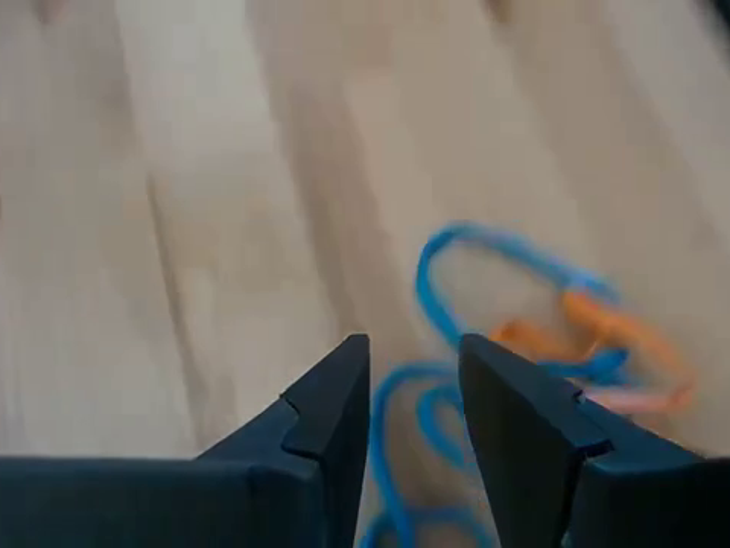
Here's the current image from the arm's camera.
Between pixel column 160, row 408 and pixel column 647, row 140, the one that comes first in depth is pixel column 160, row 408.
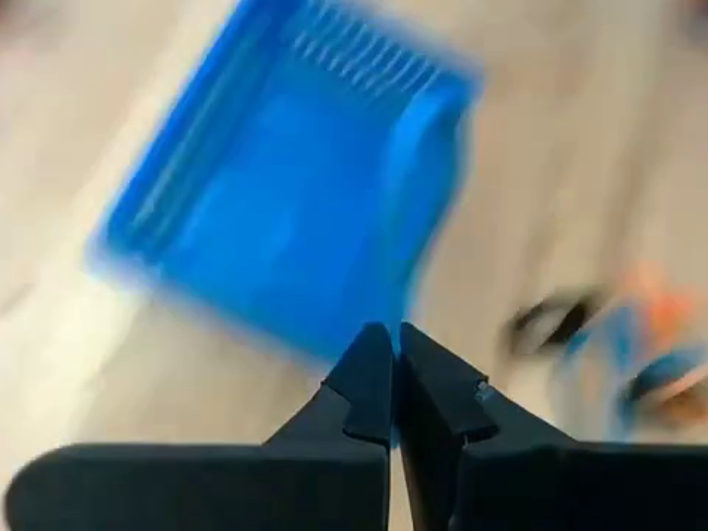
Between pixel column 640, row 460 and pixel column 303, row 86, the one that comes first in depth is pixel column 640, row 460.
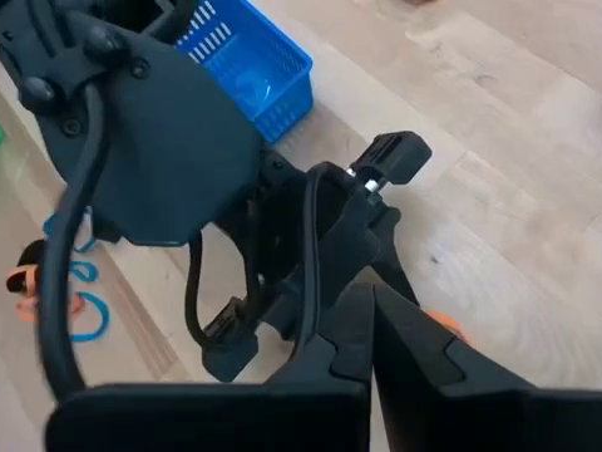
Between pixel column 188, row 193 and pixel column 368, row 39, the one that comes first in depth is pixel column 188, row 193.
